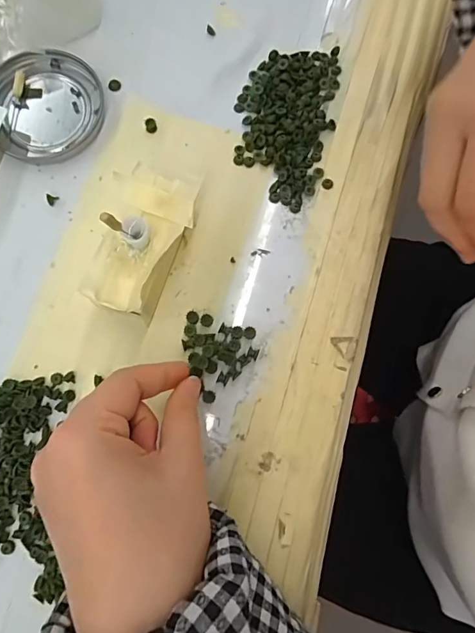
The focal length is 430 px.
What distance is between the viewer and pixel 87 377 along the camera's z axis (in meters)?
0.252

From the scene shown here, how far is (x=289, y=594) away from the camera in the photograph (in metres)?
0.236

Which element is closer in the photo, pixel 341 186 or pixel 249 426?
pixel 249 426

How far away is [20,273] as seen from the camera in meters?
0.266

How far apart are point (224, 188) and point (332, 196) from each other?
2.77 inches

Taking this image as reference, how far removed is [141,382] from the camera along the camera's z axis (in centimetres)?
20.5

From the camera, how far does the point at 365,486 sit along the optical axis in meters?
0.411

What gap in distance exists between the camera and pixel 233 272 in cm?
27.0

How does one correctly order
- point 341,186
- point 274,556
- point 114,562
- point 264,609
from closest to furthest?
1. point 114,562
2. point 264,609
3. point 274,556
4. point 341,186

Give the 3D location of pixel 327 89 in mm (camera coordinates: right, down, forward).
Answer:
(61, -155, 293)

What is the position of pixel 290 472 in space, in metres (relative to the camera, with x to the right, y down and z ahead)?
(0.031, 0.090, 0.250)

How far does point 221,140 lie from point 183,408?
7.01 inches

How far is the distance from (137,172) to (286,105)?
0.365 ft

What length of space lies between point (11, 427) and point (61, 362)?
44mm

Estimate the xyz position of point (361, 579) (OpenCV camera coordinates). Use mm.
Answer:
(116, 247, 412)

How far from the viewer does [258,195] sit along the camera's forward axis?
0.280 meters

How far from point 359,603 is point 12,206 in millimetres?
465

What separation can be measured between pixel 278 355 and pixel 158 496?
118 millimetres

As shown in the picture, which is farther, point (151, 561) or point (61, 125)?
point (61, 125)

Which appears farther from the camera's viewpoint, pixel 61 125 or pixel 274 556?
pixel 61 125

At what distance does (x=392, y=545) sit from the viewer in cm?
39.0

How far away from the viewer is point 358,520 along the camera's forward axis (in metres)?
0.395

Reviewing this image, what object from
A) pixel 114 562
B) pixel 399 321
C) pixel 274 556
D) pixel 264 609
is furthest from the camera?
pixel 399 321
